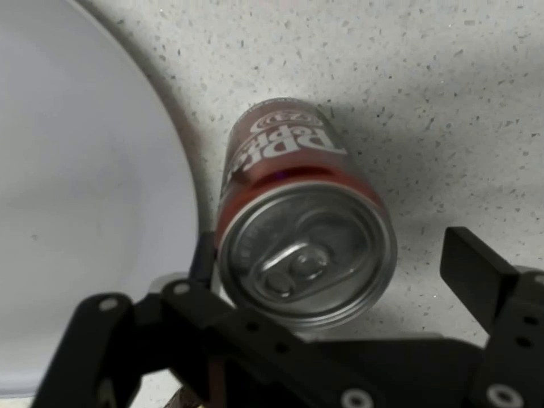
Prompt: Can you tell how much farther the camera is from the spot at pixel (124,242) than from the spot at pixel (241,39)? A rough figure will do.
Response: about 4 centimetres

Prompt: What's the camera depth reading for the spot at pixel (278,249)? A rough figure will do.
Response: about 12 centimetres

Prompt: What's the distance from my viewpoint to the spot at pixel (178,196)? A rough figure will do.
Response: about 22 centimetres

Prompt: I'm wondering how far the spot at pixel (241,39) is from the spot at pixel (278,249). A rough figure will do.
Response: about 12 centimetres

